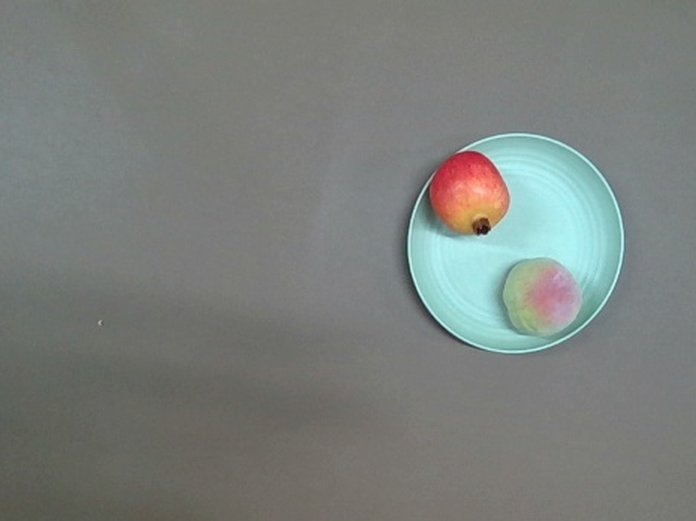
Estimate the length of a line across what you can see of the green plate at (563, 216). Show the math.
Real size ≈ 22.8 cm
Opposite edges: (435, 318), (598, 170)
Apparent size = √((598 - 435)² + (318 - 170)²) = 220 px
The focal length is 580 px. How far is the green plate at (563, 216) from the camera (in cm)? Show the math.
Distance = focal length × real size / apparent size = 580 × 22.8 / 220 = 60.1 cm
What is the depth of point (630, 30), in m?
0.59
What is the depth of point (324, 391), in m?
0.63
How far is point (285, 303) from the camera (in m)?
0.62
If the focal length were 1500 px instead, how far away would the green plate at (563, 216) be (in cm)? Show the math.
Distance = focal length × real size / apparent size = 1500 × 22.8 / 220 = 155.5 cm
